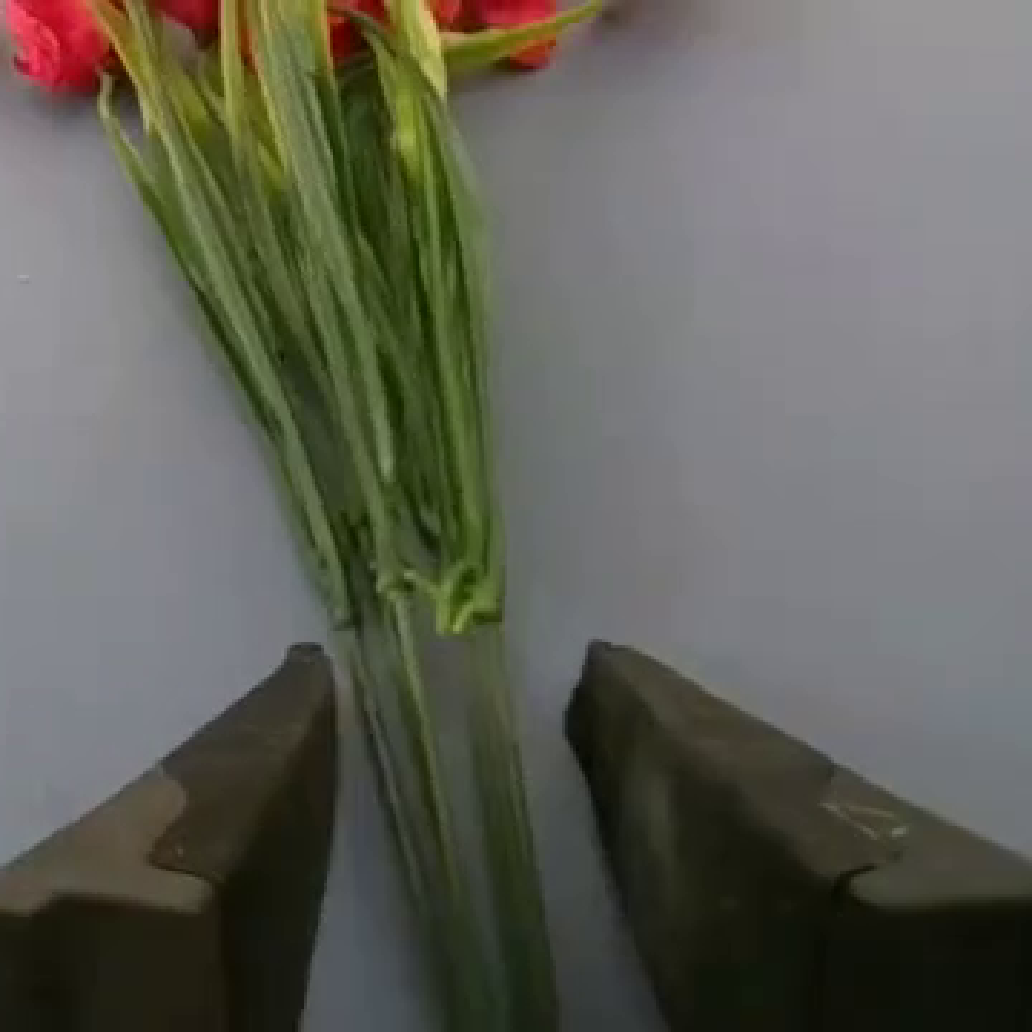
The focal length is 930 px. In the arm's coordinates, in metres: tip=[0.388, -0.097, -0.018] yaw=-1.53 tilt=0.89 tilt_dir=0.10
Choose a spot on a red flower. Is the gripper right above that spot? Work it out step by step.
Red flower: pixel (64, 47)
Spot straight below the gripper: (466, 686)
Error right in the picture ≈ -0.061 m
Error up in the picture ≈ 0.106 m
Picture right, in the arm's axes = (cos(yaw), sin(yaw)) = (cos(-1.53), sin(-1.53)) = (0.041, -0.999)
Picture up, in the arm's axes = (-sin(yaw), cos(yaw)) = (0.999, 0.041)
Move = error right × picture right + error up × picture up = -0.061 × (0.041, -0.999) + 0.106 × (0.999, 0.041) = (0.103, 0.065) m
Target = tip + move = (0.388, -0.097) + (0.103, 0.065) = (0.491, -0.032) m
Length of the move = √(0.103² + 0.065²) = 0.122 m
Lined up (within 0.02 m)? 0.122 ≥ 0.02, so no
